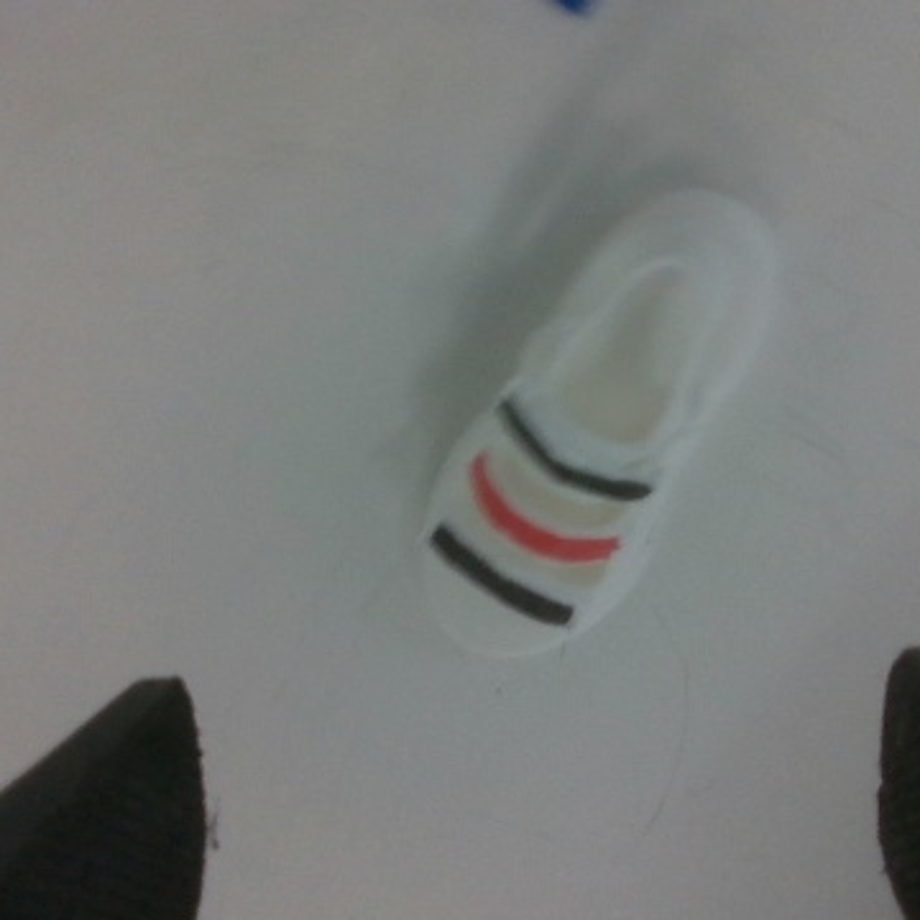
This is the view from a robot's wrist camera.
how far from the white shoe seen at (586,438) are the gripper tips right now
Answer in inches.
5.8 in
